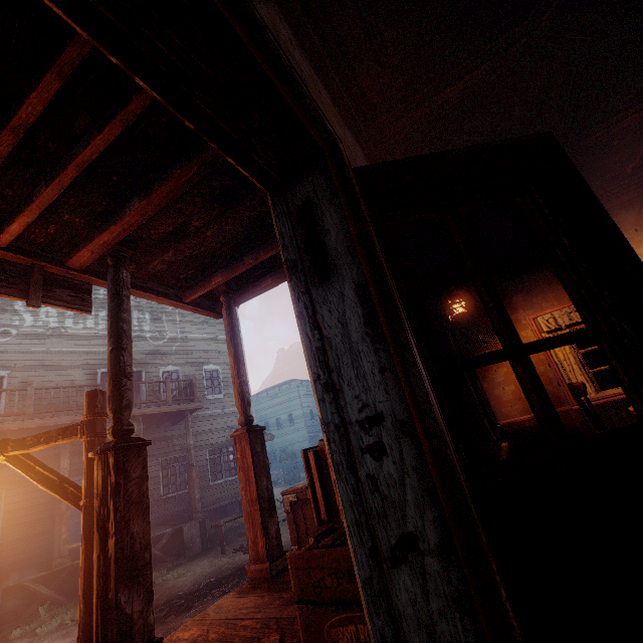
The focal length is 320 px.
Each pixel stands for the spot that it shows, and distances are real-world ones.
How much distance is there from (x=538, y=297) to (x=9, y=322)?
56.0ft

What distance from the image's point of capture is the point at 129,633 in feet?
7.50

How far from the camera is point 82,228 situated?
3.31m

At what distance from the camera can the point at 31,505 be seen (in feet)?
34.7

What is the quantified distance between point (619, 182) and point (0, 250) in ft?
27.2

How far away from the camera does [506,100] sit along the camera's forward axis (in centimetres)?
326

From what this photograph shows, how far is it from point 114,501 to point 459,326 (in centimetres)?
591

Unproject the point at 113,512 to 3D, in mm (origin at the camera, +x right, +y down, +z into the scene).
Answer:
(-1620, 1487, 2498)

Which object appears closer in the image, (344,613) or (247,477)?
(344,613)

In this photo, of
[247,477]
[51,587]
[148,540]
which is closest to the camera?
[148,540]

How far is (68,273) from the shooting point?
3576 millimetres

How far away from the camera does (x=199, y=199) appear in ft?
10.9

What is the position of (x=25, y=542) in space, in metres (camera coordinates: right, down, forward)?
(-9.37, 6.98, 10.18)

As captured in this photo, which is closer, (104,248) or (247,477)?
(104,248)

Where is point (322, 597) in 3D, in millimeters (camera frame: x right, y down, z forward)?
(3, 1746, 2035)

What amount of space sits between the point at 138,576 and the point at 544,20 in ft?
18.0

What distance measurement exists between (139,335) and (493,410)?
14.9 meters

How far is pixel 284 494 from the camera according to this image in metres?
4.24

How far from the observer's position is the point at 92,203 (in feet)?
10.1

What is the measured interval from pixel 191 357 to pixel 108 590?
1466 centimetres

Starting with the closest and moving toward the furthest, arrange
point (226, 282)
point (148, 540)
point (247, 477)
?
point (148, 540) < point (247, 477) < point (226, 282)

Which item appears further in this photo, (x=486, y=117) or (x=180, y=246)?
(x=180, y=246)

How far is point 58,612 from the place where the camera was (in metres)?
7.66
